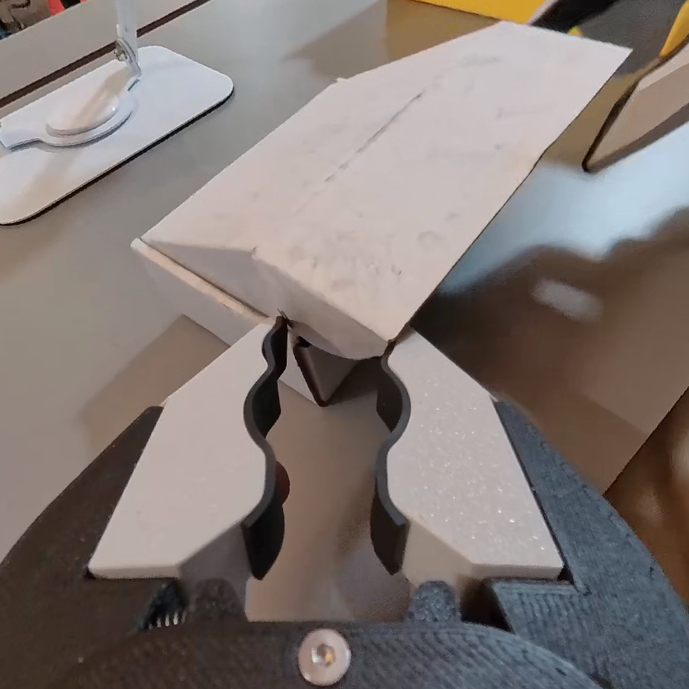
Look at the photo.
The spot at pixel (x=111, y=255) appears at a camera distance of 28.0 cm.
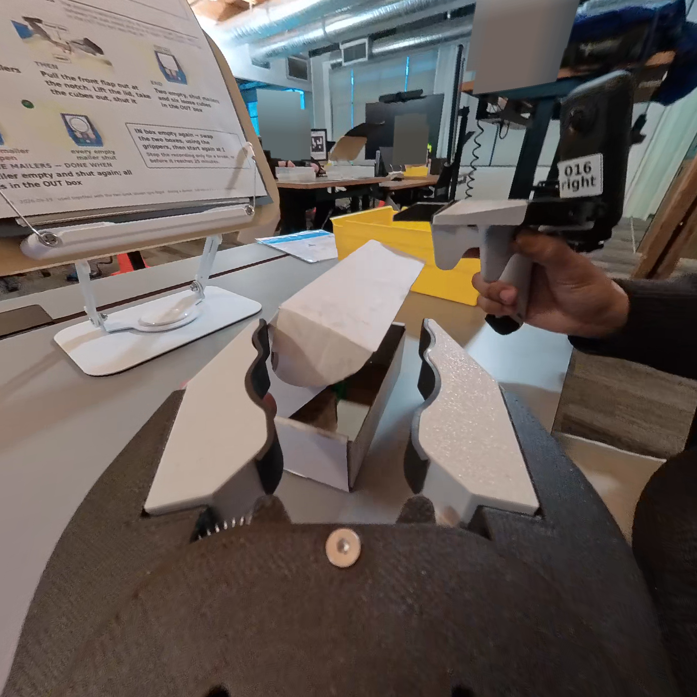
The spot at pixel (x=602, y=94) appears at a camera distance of 21.3 cm.
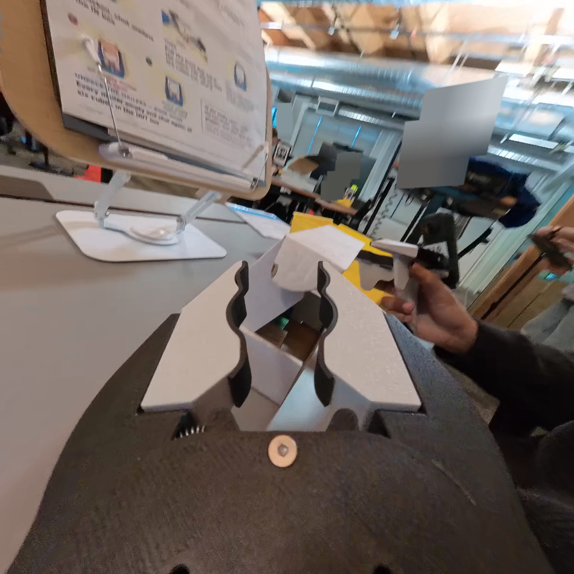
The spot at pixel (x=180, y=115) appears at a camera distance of 29.8 cm.
